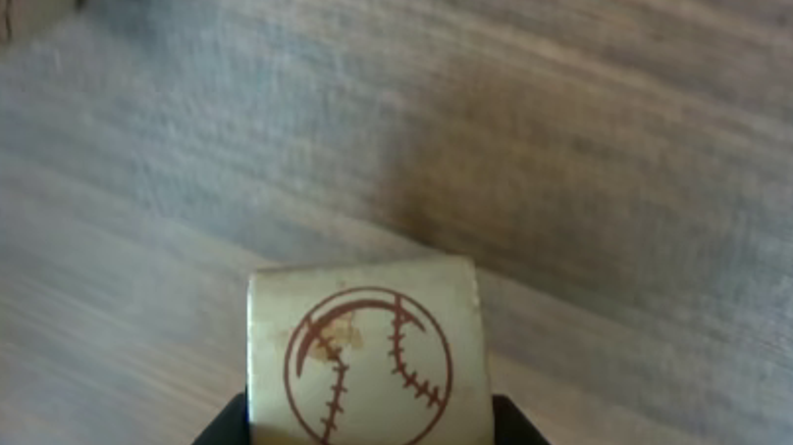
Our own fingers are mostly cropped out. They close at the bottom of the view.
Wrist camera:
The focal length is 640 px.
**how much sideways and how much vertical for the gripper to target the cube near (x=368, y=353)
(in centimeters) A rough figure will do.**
left by 0 and up by 2

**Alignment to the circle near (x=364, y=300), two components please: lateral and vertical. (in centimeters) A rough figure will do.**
left by 0 and up by 2

